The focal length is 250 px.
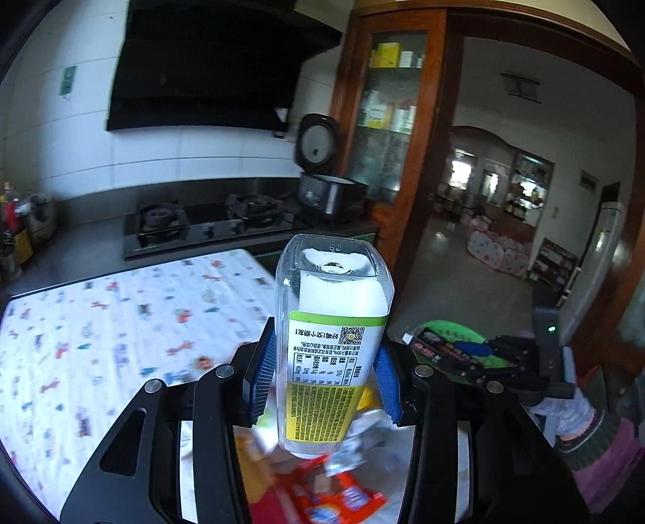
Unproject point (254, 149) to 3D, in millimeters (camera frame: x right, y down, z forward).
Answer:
(-356, -562, 1144)

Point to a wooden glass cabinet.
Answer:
[391, 120]

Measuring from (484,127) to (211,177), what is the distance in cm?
488.8

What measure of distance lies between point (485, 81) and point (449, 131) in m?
3.94

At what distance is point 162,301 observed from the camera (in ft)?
1.41

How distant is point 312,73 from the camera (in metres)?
1.10

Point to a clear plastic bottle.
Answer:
(335, 323)

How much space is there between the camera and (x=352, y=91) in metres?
1.19

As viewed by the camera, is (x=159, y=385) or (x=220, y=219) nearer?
(x=159, y=385)

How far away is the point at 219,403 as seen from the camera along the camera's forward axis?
61mm

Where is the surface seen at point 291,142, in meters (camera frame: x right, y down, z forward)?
(-0.184, -0.650, 1.263)

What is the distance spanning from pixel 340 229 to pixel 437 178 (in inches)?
24.35

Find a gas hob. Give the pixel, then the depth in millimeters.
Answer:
(210, 225), 782 millimeters

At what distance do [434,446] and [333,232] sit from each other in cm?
99.0

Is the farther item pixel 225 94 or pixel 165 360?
pixel 225 94

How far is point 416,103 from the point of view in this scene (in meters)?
0.99

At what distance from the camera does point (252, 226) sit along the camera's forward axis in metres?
0.92

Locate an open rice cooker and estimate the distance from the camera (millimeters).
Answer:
(327, 189), 1038 millimeters

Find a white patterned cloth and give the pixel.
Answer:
(101,323)

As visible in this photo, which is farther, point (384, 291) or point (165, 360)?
point (165, 360)

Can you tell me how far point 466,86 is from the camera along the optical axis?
3257 millimetres

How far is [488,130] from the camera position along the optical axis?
3.51 m
